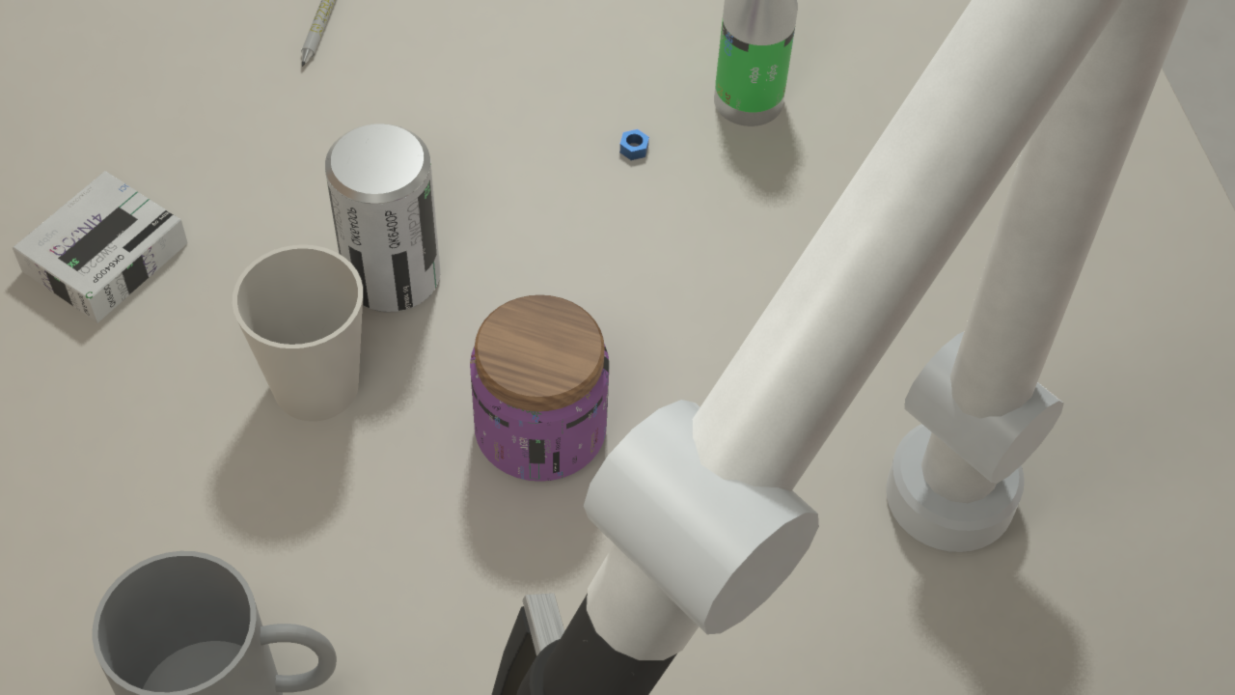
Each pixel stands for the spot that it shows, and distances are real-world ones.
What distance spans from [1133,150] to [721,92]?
12.04 inches

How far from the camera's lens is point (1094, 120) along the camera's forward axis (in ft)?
2.529

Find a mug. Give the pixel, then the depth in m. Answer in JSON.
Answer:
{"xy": [195, 632], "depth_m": 1.009}

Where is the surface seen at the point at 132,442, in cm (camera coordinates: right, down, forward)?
(-30.9, 6.0, 110.2)

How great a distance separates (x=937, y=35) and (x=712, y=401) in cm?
75.5

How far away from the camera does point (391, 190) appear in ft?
3.507

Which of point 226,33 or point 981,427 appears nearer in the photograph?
point 981,427

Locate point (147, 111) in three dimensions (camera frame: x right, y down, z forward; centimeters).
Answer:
(-34.3, -17.2, 126.4)

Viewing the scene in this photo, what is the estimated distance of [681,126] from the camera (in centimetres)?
127.0

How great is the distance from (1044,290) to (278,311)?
1.599 feet

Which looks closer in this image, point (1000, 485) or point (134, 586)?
point (134, 586)

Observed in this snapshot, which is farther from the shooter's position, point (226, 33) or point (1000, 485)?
point (226, 33)

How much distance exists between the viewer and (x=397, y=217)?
3.557 feet

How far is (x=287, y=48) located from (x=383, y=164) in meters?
0.270

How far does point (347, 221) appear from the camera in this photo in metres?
1.092

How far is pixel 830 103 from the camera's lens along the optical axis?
128.8 centimetres

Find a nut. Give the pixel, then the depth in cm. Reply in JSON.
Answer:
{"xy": [636, 139], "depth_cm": 125.6}

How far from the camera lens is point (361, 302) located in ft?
3.440

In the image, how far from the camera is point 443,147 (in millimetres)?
1252
